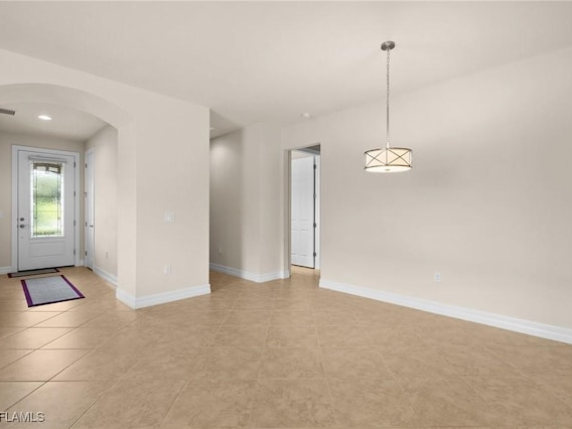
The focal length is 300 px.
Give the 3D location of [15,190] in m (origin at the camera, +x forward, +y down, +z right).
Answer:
(6.07, -0.46, -5.27)

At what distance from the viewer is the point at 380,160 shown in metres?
2.61

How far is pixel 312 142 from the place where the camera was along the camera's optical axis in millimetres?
5107

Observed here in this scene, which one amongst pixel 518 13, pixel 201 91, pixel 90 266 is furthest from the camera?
pixel 90 266

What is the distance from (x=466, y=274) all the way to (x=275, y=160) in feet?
11.6

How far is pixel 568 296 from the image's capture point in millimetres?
2761

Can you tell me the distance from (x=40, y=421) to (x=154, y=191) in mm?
2698

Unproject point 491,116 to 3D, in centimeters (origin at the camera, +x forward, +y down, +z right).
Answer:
(320, -107, 225)

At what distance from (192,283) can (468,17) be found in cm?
435

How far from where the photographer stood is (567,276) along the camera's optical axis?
276 cm

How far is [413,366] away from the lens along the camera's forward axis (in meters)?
2.41

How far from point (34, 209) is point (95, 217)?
130 cm

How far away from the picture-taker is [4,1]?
2.31 m

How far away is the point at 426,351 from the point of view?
2651 millimetres

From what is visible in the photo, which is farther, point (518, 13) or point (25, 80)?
point (25, 80)

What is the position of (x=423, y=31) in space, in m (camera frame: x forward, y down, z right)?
(2.54, -1.57, 1.19)

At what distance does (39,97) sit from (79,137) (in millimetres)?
3242

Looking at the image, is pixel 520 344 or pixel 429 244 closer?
pixel 520 344

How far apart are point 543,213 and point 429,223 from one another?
1114mm

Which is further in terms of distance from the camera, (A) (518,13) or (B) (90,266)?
(B) (90,266)

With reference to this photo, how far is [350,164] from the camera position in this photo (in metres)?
4.55

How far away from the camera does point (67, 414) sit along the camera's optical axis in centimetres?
189

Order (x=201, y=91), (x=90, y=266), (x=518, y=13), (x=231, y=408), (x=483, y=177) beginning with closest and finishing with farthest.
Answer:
1. (x=231, y=408)
2. (x=518, y=13)
3. (x=483, y=177)
4. (x=201, y=91)
5. (x=90, y=266)
